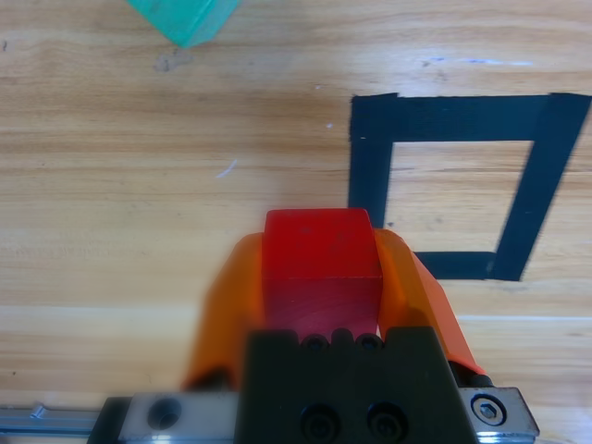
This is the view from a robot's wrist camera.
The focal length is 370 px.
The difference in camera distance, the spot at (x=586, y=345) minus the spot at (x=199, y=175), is fifty-one millimetres.
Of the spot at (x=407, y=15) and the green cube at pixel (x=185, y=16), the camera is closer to the green cube at pixel (x=185, y=16).
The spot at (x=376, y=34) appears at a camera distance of one hundred forty-four millimetres.
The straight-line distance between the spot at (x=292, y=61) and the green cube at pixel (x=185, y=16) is fifty-four millimetres.
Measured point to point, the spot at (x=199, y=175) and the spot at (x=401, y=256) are one hundred ten millimetres apart.
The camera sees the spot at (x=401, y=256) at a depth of one hundred sixteen millimetres.
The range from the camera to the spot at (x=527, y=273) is two hundred three millimetres.
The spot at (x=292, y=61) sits one hundred fifty-one millimetres from the camera.
